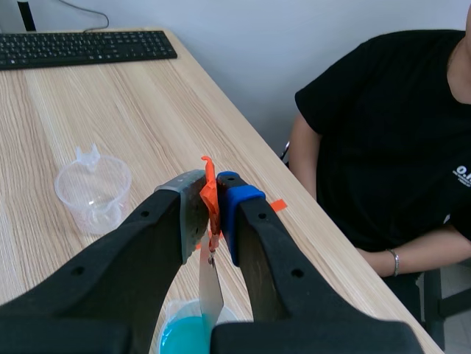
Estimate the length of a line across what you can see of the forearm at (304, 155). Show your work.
Actual size ≈ 7.3 cm
Edges: (289, 154), (317, 157)
Size in the image = √((317 − 289)² + (157 − 154)²) = 28 px
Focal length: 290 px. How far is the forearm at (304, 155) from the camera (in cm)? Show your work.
Distance = focal length × actual size / size in the image = 290 × 7.3 / 28 = 75.6 cm
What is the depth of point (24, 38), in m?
0.635
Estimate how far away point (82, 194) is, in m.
0.435
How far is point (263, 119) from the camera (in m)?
1.048
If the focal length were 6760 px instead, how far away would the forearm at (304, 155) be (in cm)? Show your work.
Distance = focal length × actual size / size in the image = 6760 × 7.3 / 28 = 1762.4 cm
